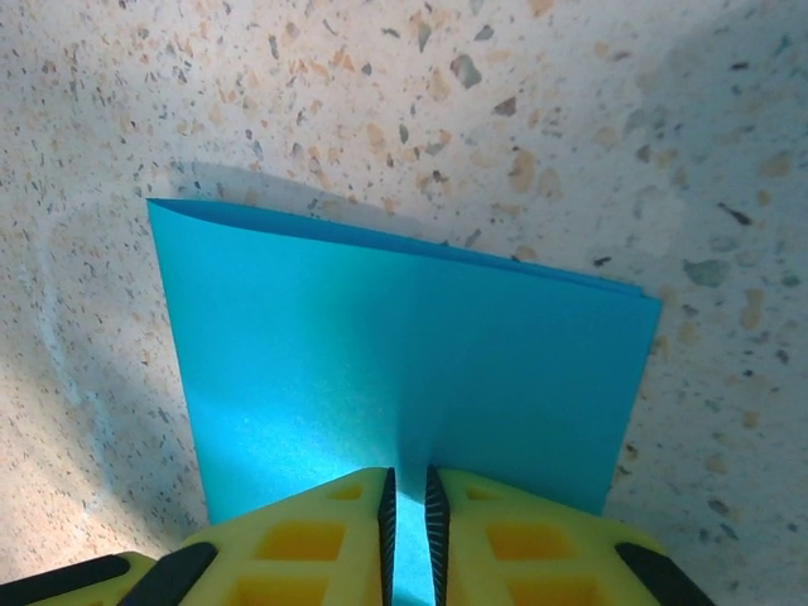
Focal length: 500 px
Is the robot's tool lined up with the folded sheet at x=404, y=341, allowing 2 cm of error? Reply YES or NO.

NO.

